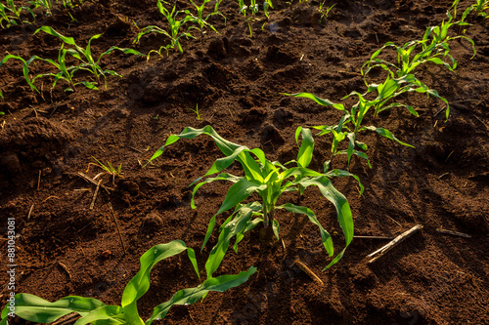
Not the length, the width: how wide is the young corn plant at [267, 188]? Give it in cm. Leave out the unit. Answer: 38.7
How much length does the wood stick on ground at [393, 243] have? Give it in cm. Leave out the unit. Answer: 13.3
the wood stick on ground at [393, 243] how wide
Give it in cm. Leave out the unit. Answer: 1.2
